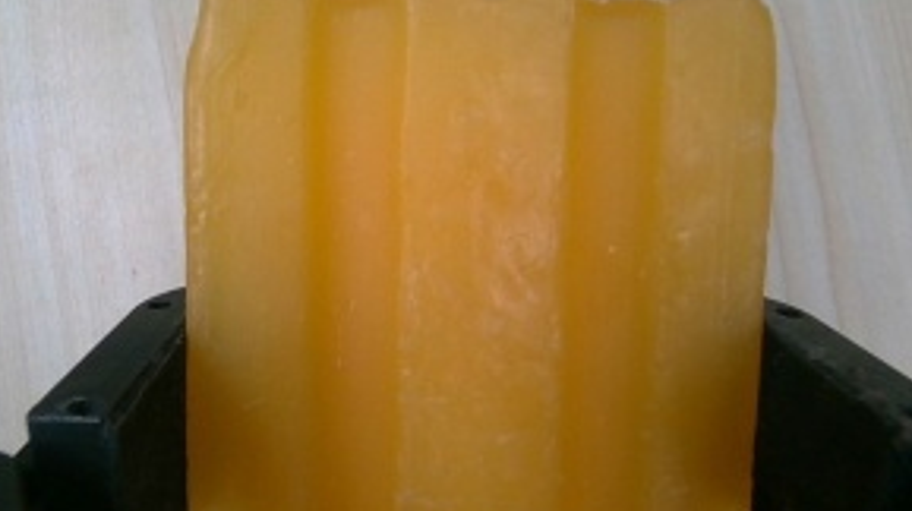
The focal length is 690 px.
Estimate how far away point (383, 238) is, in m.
0.08
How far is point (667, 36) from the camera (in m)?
0.07
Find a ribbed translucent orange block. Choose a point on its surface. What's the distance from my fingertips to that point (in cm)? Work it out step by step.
Where the fingertips would meet: pixel (447, 314), depth: about 11.2 cm
Ribbed translucent orange block: pixel (481, 143), depth: about 7.4 cm
Ahead = object depth - fingertip depth = 7.4 - 11.2 = -3.8 cm
Right of the fingertips: about 0.1 cm
Down from the fingertips: about -2.1 cm
Total distance = sqrt(ahead^2 + right^2 + down^2) = sqrt((-3.8)^2 + 0.1^2 + (-2.1)^2) = 4.3 cm
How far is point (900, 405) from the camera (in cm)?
6.6
